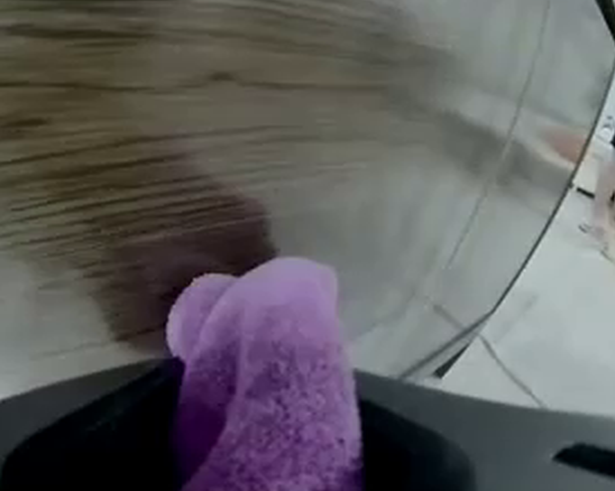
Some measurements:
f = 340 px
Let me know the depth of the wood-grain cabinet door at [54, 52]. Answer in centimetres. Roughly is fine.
about 5 centimetres
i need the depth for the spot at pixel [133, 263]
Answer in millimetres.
about 87 millimetres
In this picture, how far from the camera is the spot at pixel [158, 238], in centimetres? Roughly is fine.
about 9 centimetres
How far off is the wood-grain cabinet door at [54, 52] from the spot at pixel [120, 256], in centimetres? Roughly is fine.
about 6 centimetres
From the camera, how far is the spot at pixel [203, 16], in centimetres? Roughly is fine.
about 6 centimetres
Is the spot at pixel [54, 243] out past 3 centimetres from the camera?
yes
